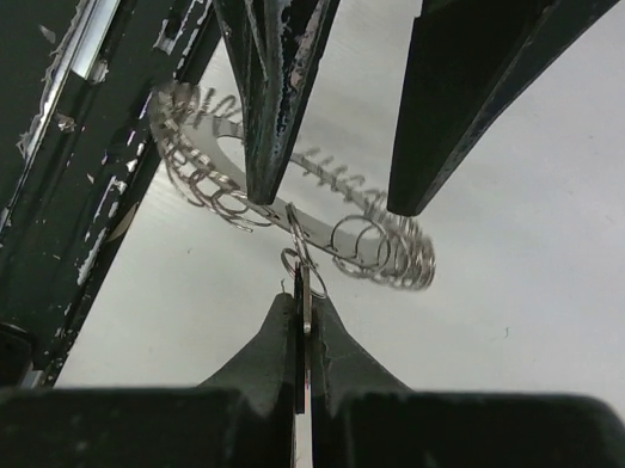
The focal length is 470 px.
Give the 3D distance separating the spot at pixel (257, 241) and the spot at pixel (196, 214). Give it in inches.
about 1.9in
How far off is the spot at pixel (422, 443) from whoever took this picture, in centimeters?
about 3.2cm
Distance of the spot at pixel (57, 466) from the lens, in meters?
about 0.031m
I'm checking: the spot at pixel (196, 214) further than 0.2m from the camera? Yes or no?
yes
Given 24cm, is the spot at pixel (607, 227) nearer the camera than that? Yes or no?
no
